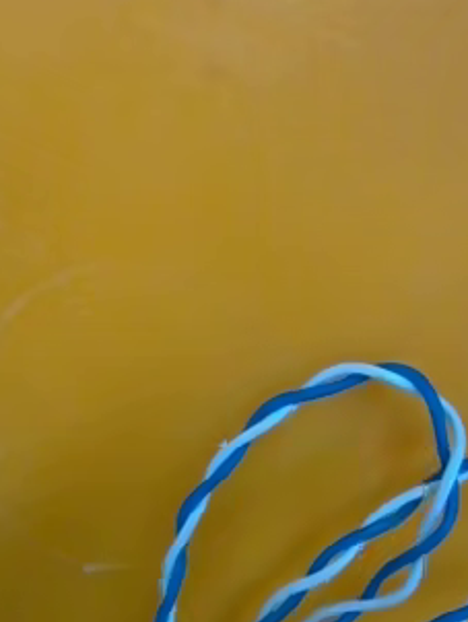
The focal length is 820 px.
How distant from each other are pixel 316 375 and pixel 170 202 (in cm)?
2.2

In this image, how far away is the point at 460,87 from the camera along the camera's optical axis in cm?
7.8

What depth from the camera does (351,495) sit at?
0.278ft

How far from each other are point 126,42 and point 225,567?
0.052m

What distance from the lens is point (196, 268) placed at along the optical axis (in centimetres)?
7.8

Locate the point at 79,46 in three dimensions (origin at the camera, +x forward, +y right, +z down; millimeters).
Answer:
(73, -13, -22)

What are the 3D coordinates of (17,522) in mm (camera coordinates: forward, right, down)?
(81, -22, 22)

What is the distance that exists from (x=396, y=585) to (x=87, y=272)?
4.7 centimetres

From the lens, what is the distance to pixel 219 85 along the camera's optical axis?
7.5 cm

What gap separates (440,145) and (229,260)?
0.022 meters

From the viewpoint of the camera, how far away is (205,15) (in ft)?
0.243

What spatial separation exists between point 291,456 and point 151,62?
1.55 inches

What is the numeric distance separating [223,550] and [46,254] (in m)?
0.036

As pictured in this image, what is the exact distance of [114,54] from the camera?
7.4 cm

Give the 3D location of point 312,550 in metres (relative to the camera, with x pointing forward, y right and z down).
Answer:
(0.085, 0.008, 0.026)

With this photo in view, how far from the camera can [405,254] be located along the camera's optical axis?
80mm

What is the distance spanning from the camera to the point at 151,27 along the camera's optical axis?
74mm

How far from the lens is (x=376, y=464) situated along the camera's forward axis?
84 millimetres
